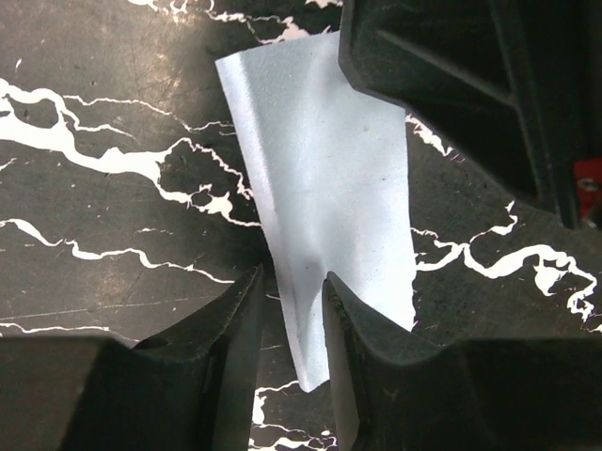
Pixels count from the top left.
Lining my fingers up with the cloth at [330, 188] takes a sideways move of 16 mm right.
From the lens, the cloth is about 143 mm away.
